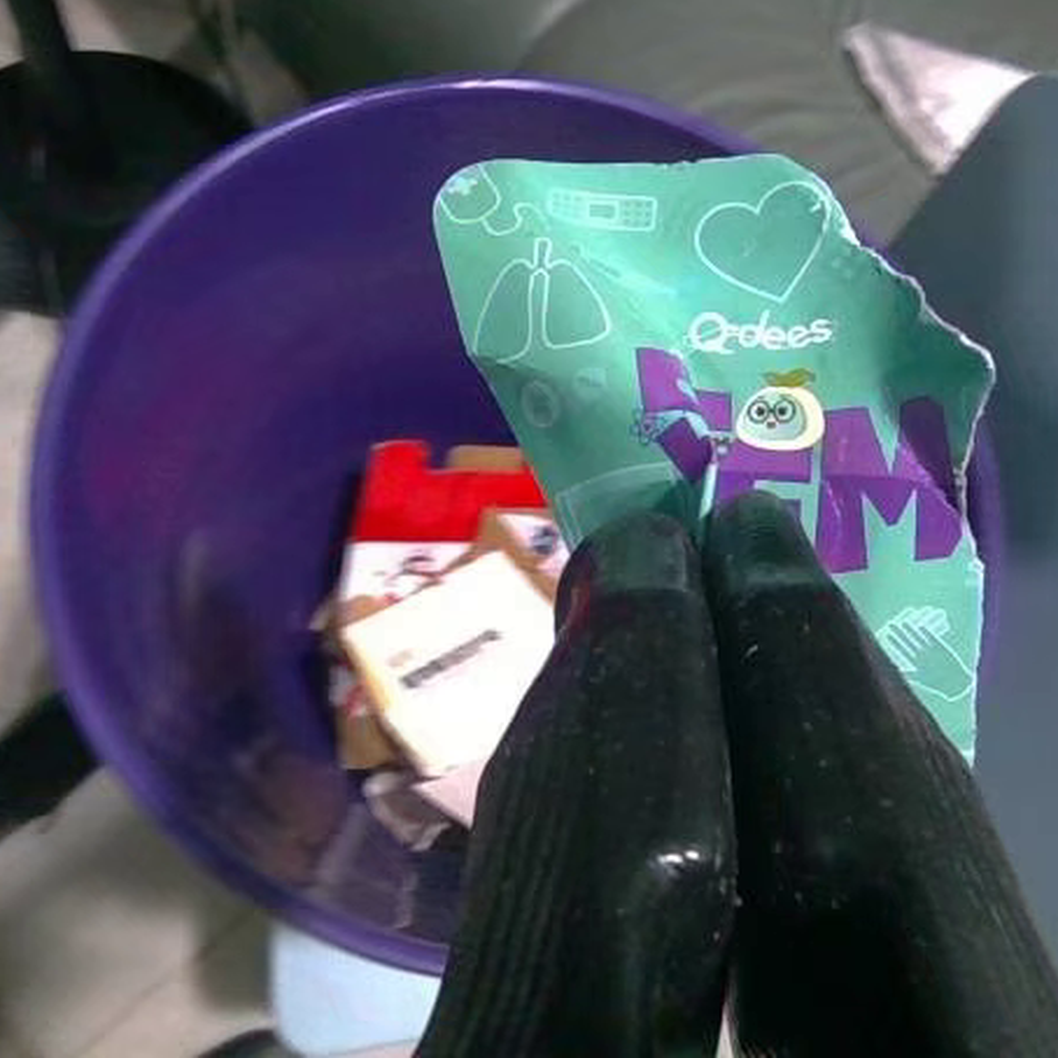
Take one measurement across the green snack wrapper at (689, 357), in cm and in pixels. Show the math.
Real size ≈ 8.0 cm
Endpoints: (432, 218), (963, 505)
Size in pixels = sqrt((963 - 432)^2 + (505 - 218)^2) = 604 px
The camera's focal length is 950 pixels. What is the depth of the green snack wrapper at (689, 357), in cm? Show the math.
Distance from the camera = focal length * real size / size in pixels = 950 * 8.0 / 604 = 12.6 cm
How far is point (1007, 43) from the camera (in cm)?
64.2
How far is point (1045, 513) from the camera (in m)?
0.33
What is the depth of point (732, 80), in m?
0.55
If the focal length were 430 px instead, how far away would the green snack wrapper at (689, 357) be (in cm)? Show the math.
Distance from the camera = focal length * real size / size in pixels = 430 * 8.0 / 604 = 5.7 cm
